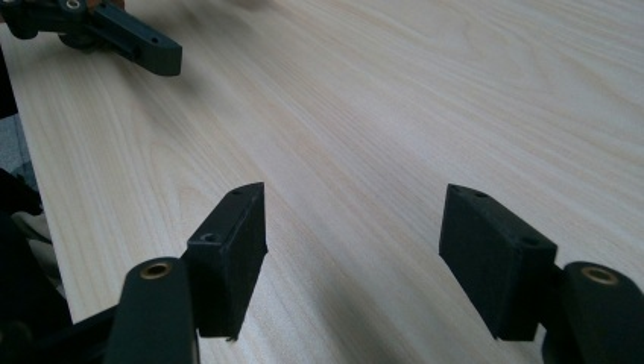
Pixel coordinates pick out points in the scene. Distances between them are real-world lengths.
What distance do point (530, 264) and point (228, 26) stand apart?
0.238m

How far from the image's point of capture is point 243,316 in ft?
0.255

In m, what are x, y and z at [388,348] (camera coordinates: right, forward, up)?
(0.023, 0.112, -0.057)

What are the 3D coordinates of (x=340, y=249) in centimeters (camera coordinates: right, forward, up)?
(0.8, 13.4, -2.7)

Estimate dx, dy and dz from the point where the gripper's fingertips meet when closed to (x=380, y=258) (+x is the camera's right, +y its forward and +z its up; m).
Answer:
(0.014, 0.016, -0.023)

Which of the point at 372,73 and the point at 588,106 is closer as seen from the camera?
the point at 588,106

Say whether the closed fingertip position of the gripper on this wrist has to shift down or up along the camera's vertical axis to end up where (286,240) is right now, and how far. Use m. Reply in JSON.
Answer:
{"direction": "down", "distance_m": 0.018}

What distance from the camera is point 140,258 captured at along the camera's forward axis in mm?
151

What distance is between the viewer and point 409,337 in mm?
112

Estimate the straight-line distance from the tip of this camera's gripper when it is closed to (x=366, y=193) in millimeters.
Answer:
34

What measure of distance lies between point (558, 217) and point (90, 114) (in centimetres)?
26.4

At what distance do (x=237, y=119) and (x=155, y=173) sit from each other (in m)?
0.053

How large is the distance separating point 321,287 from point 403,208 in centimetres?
4.6

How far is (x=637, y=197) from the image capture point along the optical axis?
0.121 meters

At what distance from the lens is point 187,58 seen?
0.225 m

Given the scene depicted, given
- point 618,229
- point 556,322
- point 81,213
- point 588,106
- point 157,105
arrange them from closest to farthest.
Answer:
point 556,322 < point 618,229 < point 588,106 < point 81,213 < point 157,105

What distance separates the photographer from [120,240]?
158 mm

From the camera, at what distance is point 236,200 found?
85 mm

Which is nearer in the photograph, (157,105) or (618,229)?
(618,229)

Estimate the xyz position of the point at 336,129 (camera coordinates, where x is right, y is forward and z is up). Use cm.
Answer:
(0.7, 16.6, 2.6)

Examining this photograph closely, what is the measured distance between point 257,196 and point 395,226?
6.7cm

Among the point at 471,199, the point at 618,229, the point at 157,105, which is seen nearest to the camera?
the point at 471,199

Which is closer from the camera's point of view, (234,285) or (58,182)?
(234,285)

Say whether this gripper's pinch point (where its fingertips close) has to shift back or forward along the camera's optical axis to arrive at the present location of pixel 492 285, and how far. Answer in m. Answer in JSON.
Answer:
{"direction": "back", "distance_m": 0.038}

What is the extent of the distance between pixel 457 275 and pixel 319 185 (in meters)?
0.076

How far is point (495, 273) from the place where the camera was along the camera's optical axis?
73mm

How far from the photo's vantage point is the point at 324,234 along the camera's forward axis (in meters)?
0.138
